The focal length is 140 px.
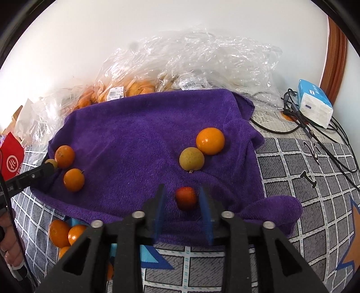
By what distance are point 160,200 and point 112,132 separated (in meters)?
0.18

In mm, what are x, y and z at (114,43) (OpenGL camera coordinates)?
(-187, 303, -258)

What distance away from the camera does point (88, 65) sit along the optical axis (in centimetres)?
29.9

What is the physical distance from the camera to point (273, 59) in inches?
8.02

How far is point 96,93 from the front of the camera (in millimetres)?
293

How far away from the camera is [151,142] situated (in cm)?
19.0

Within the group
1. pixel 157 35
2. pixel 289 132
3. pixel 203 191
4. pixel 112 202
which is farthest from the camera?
pixel 157 35

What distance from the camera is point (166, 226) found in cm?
9.5

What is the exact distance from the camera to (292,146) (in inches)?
6.41

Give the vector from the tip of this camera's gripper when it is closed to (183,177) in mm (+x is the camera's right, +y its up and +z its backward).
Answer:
(0, 11, -20)

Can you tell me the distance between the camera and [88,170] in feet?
0.55

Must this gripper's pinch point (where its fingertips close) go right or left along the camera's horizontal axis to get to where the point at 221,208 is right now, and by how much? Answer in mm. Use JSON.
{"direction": "right", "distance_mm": 23}

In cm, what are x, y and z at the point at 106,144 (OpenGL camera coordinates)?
(-12.2, 1.5, -20.0)

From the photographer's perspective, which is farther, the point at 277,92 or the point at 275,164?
the point at 277,92

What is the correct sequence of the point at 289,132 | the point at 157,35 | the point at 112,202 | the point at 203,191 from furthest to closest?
the point at 157,35 → the point at 289,132 → the point at 112,202 → the point at 203,191

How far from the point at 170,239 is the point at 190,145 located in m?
0.11

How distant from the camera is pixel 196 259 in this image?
10.2 cm

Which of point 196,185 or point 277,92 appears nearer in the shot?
point 196,185

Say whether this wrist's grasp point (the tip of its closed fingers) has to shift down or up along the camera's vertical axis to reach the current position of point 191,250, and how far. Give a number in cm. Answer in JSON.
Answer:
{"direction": "down", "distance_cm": 5.4}

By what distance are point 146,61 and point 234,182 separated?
303 mm

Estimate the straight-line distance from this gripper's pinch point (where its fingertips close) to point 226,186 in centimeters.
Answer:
4.4

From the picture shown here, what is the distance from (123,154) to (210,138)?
0.12 metres

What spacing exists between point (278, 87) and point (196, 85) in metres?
0.28

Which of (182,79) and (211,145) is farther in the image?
(182,79)

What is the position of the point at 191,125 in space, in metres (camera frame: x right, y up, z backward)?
(0.013, 0.042, -0.204)

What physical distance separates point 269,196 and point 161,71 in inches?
12.24

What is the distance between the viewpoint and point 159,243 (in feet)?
0.37
